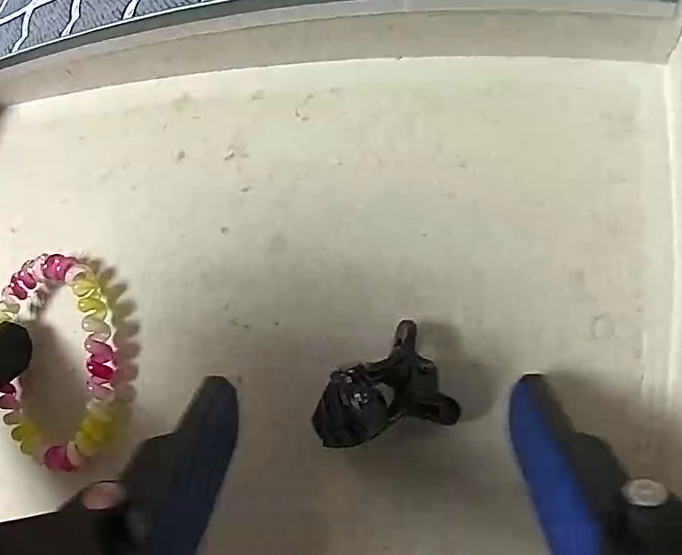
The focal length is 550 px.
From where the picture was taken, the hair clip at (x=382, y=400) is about 4.4 inches away.
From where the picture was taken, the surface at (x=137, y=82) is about 7.1 inches away.
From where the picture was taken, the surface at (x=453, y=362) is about 5.1 inches away.
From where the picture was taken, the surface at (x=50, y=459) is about 6.3 inches away.
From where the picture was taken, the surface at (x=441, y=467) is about 5.0 inches away.
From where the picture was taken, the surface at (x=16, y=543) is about 2.7 inches away.
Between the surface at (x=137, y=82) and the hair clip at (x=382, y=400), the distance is 5.7 inches.
